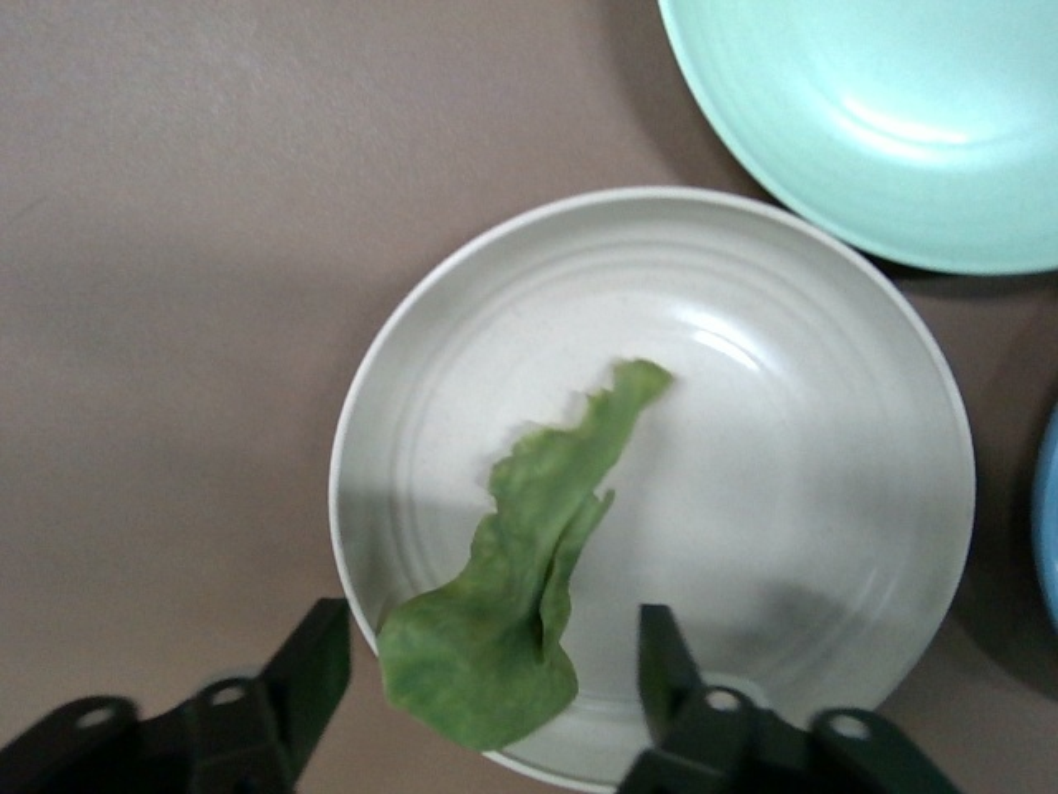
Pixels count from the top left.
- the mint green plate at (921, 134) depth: 0.187 metres
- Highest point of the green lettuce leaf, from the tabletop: 0.038 metres
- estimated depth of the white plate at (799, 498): 0.213 metres
